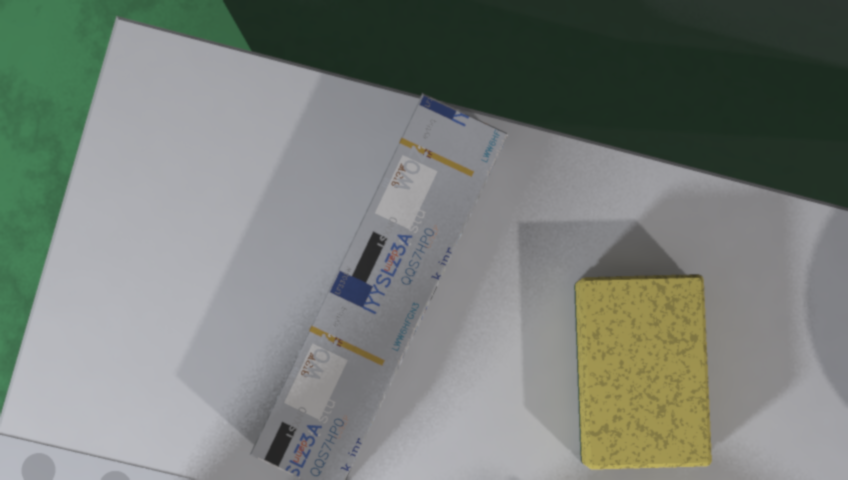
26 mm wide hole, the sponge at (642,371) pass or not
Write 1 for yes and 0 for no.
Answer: 0
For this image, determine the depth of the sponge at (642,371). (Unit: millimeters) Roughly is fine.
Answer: 679 mm
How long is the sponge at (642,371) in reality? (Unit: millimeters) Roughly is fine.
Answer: 92 mm
